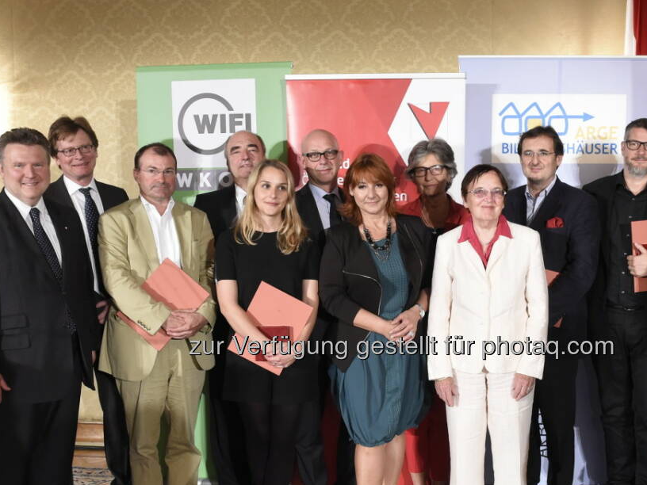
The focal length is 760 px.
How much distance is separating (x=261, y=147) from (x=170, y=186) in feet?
1.70

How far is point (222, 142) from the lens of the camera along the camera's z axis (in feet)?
12.8

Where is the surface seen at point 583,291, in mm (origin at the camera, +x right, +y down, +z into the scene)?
(1079, 200, 3032)

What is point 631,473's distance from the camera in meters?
3.30

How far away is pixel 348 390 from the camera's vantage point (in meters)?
2.89

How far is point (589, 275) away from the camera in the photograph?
3051 millimetres

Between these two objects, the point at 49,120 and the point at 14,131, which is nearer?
the point at 14,131

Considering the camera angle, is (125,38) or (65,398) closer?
(65,398)

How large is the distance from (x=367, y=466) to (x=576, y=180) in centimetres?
177

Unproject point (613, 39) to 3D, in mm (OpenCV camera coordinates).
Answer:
(1792, -1261, 4580)

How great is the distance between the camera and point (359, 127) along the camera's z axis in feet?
12.1

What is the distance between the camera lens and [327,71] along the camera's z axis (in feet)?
16.1

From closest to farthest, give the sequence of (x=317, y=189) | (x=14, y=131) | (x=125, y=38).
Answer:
(x=14, y=131)
(x=317, y=189)
(x=125, y=38)

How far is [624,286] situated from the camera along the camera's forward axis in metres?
3.12

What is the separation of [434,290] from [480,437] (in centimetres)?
61

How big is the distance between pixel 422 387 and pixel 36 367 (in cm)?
145

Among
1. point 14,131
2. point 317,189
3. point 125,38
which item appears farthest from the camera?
point 125,38

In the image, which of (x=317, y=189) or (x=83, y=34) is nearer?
(x=317, y=189)

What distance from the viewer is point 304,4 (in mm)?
4907

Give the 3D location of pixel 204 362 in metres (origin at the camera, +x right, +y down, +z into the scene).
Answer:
(-0.50, 0.51, 3.27)

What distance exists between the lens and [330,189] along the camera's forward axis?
3496 mm

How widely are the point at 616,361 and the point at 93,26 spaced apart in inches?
154

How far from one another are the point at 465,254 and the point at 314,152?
93 cm
